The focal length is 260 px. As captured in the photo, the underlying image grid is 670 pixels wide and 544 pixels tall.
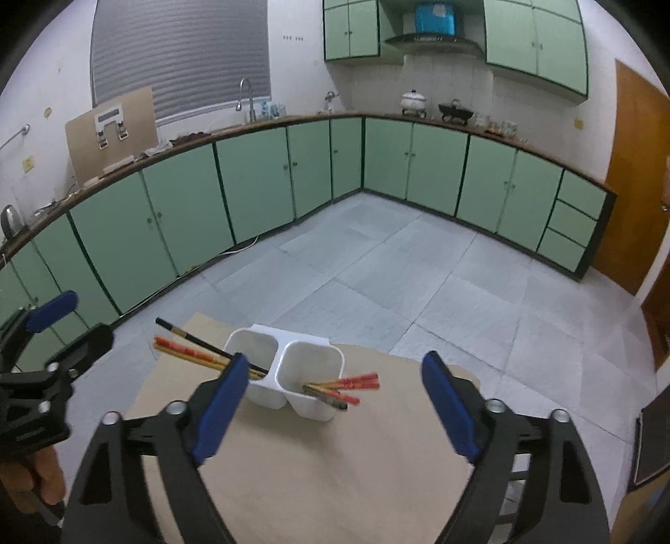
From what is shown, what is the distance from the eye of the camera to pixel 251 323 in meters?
1.161

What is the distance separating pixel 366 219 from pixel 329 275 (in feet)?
2.382

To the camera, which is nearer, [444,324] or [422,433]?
[422,433]

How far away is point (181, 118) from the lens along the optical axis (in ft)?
4.176

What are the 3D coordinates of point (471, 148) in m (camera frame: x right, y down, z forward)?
(0.986, -0.983, 1.472)

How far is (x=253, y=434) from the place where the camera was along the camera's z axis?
1.065 feet

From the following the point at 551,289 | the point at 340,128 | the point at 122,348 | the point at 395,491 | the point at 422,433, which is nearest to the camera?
the point at 395,491

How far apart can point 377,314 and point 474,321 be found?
1.620 feet

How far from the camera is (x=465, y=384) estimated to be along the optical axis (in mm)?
87

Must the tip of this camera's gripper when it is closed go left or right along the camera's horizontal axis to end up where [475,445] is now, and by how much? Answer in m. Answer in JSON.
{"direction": "right", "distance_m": 0.044}

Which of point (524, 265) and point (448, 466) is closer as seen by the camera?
point (448, 466)

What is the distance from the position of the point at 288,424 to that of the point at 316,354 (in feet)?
0.442

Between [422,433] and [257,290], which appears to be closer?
[422,433]

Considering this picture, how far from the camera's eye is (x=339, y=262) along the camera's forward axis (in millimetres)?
1507

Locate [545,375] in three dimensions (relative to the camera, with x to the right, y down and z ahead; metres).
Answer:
(0.989, 0.422, 0.842)

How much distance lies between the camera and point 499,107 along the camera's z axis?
1452 millimetres

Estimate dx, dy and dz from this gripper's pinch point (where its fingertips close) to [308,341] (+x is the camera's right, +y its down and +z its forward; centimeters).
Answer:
(-3.3, 3.3, 18.1)

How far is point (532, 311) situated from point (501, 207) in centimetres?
83.8

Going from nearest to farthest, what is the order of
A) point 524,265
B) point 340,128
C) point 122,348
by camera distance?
point 122,348 < point 524,265 < point 340,128

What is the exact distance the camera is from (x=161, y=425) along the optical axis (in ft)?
0.201

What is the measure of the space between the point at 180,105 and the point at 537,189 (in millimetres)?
2533

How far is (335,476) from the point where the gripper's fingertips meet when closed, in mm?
269

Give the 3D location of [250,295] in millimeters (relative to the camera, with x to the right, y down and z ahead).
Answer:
(-440, 56, 1302)

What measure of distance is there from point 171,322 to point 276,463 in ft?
3.824

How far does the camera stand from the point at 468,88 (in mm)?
1528

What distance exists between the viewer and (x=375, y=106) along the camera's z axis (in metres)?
2.229

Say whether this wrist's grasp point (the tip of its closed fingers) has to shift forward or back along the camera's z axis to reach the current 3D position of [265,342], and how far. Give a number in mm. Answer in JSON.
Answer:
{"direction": "forward", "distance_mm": 195}
